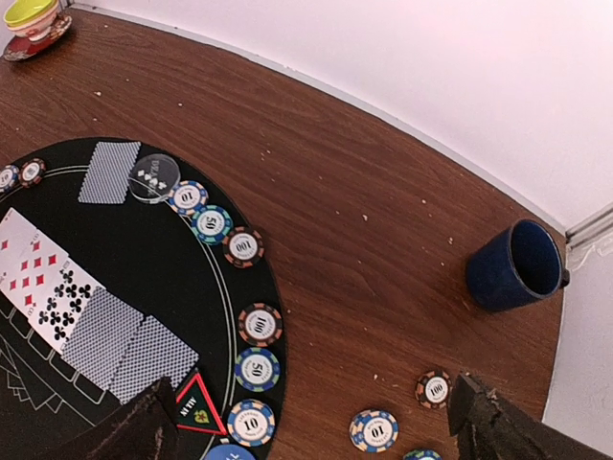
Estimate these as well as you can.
Relative to where the gripper currently aims, the red triangle marker lies 4.0 inches to the left and 6.3 inches down.
Relative to the end effector, the card at 54,318 falls on the left.
In this image, the depth of the red triangle marker is roughly 9.5 inches.
Counting only the direction the gripper points, the card at 54,318 is ahead of the jaw tips by 4.9 inches.
